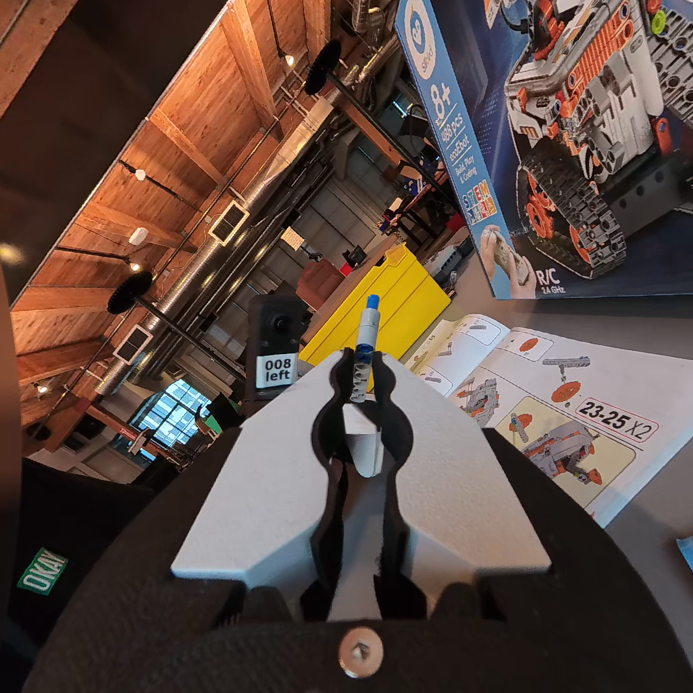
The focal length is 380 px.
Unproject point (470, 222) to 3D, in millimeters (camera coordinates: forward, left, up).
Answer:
(321, -102, 99)

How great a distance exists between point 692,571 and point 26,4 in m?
3.642

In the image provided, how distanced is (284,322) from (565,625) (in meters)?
0.301

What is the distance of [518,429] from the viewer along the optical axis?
218 mm

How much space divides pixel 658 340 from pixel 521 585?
0.602 feet

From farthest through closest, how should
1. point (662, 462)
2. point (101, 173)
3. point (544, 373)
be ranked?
1. point (101, 173)
2. point (544, 373)
3. point (662, 462)

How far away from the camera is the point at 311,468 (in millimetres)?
82

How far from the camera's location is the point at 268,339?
330mm

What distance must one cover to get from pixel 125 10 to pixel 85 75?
1.514ft

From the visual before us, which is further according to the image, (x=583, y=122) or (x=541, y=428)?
(x=541, y=428)

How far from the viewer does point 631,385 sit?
0.175 meters

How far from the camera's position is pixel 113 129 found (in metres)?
2.824

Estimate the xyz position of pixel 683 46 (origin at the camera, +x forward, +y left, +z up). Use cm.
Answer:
(12.7, -10.7, 9.4)

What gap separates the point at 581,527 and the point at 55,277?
6026mm

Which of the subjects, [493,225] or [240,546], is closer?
[240,546]

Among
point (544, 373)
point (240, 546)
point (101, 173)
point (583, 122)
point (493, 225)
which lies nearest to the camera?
point (240, 546)

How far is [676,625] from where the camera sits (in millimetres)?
99

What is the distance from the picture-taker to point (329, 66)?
121.09 inches

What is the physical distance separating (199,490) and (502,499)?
2.42 inches

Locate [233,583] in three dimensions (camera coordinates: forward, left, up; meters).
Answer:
(0.060, 0.018, -0.039)

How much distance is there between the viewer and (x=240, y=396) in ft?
15.452

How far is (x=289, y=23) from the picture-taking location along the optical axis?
5509mm

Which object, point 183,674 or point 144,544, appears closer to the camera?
point 183,674
